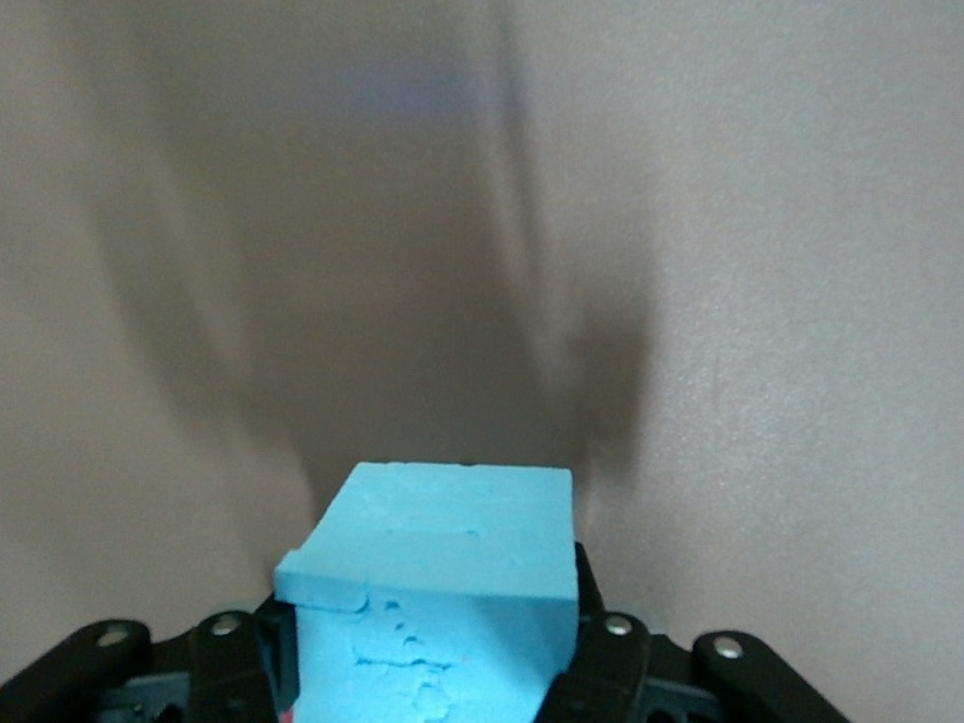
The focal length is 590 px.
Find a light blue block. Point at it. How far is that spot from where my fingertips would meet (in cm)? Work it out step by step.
Where the fingertips would meet: pixel (450, 588), depth ~ 16.4 cm
Light blue block: pixel (433, 588), depth ~ 11.2 cm
Forward = object depth - fingertip depth = 11.2 - 16.4 = -5.2 cm
Right of the fingertips ~ 0.0 cm
Down from the fingertips ~ -2.0 cm
Total distance = sqrt(forward**2 + right**2 + down**2) = sqrt((-5.2)**2 + 0.0**2 + (-2.0)**2) = 5.6 cm
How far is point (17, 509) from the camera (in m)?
0.20
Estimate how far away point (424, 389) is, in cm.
16.0
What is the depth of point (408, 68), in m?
0.13
